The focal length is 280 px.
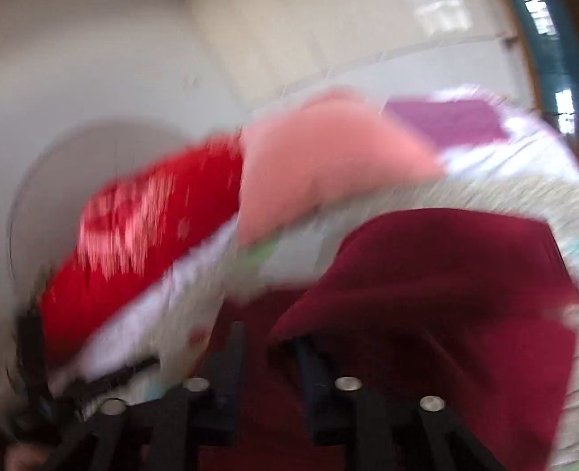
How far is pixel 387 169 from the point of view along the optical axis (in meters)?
0.444

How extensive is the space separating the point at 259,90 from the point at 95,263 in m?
2.029

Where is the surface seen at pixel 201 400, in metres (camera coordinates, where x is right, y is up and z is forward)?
(-0.025, -0.047, 0.066)

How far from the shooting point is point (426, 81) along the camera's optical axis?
4.727 feet

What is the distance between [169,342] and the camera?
401mm

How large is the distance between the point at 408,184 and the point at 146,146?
1609 mm

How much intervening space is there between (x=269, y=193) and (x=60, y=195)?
1.334m

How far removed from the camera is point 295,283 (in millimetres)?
387

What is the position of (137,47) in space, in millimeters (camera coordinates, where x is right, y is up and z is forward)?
(-1026, 1387, 1420)

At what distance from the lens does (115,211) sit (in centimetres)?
60.8

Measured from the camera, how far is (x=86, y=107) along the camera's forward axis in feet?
3.887

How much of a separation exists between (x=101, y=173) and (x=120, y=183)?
2.346 feet

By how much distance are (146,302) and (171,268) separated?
0.102 metres

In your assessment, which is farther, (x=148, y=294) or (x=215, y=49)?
(x=215, y=49)

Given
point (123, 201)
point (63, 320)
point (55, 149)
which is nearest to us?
point (63, 320)

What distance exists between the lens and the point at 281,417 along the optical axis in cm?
20.8

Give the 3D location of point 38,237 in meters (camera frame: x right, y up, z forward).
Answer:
(-1.291, 0.027, 0.994)

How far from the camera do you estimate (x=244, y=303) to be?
1.219 ft

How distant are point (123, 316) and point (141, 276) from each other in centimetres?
11.8

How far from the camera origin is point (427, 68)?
1.374 meters

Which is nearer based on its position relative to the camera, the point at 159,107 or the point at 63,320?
the point at 63,320

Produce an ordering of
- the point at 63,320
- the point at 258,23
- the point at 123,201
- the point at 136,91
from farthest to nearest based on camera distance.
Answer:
the point at 258,23 > the point at 136,91 > the point at 123,201 > the point at 63,320

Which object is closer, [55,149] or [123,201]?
[123,201]
